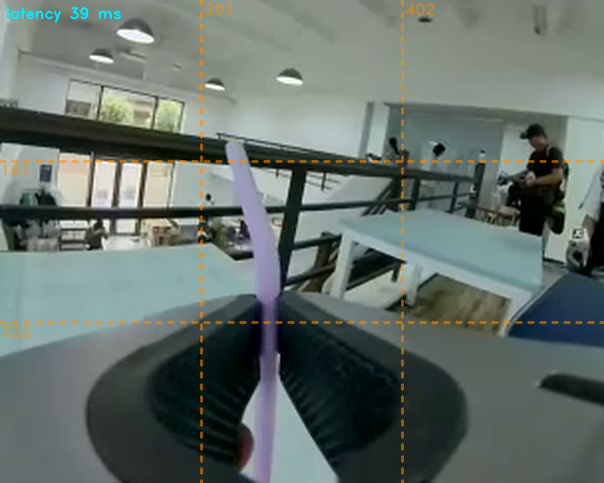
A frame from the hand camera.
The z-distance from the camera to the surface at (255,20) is 4.6 m.
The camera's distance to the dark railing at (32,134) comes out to 0.5 m.
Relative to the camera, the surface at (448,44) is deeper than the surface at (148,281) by 3.6 m.
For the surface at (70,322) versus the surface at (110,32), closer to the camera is the surface at (70,322).
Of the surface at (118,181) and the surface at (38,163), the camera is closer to the surface at (38,163).
